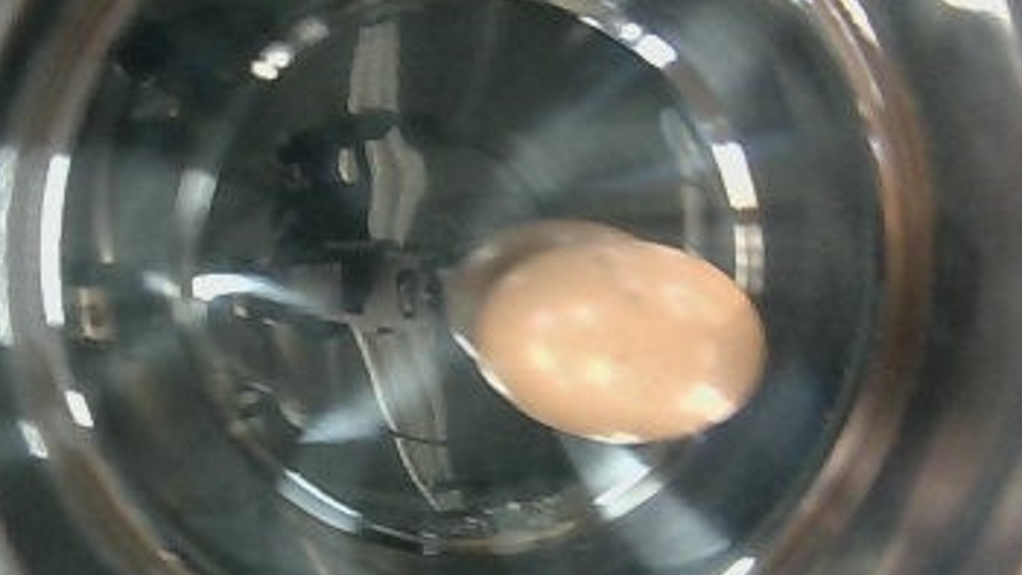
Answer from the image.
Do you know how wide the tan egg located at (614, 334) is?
4.1 centimetres.
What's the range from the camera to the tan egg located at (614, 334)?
26.6 centimetres.
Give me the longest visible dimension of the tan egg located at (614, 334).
5.8 centimetres.
